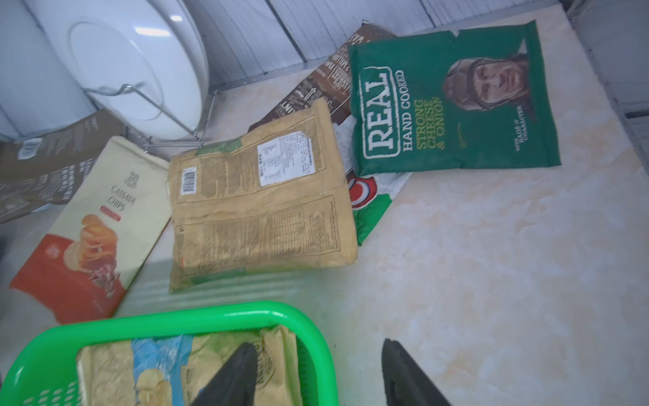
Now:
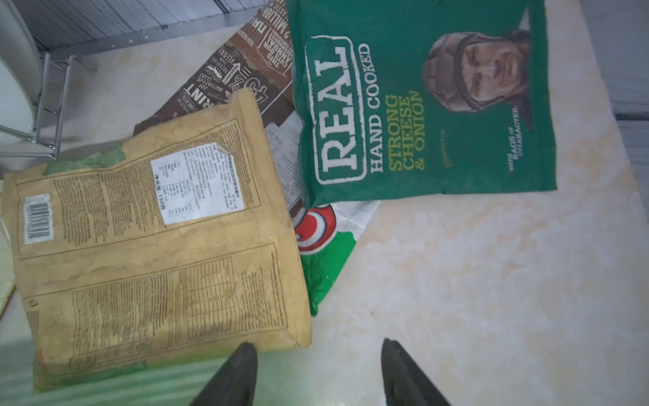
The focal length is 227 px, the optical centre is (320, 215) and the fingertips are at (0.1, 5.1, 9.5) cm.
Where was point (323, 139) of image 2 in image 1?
[370, 129]
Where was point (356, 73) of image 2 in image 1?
[393, 87]
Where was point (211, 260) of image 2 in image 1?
[289, 209]
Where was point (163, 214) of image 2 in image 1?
[260, 179]
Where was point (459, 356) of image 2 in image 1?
[477, 292]
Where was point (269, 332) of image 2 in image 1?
[327, 254]
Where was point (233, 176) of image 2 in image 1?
[309, 151]
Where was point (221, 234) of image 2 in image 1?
[298, 190]
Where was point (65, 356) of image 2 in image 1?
[196, 262]
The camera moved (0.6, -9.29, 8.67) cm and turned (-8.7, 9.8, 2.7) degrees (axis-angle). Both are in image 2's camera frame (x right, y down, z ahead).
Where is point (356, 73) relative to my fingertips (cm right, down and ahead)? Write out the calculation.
In image 1: (393, 87)
Lens distortion: small, but non-square pixels can throw off triangulation
Depth by eye ≈ 21.6 cm
Right of the camera ≈ 3.4 cm
Down from the camera ≈ -12.7 cm
From the fingertips = (right, down, depth) - fingertips = (3.4, -12.7, 21.6) - (0.1, 5.1, 9.5) = (3.3, -17.8, 12.1) cm
Would closing now pinch that exact spot? no
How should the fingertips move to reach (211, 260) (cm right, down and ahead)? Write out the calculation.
In image 1: (289, 209)
Lens distortion: small
Corrected for the turn = (289, 209) rotated by (8.7, -9.8, -2.7) degrees = (246, 176)
Parallax in y = 176 - 260 = -84 px
Pixels from centre = 176 - 215 = -39 px
Depth = (focal length × move down - pixels from centre × move ahead) / parallax = (227 × (-9.29) - (-39) × 8.67) / (-84) = (-2108.83 - (-338.13)) / (-84) = -1770.7 / (-84) = 21.1 cm
Right of the camera ≈ -10.1 cm
Down from the camera ≈ 3.8 cm
From the fingertips = (right, down, depth) - fingertips = (-10.1, 3.8, 21.1) - (0.1, 5.1, 9.5) = (-10.2, -1.3, 11.6) cm
Would closing now pinch that exact spot? no
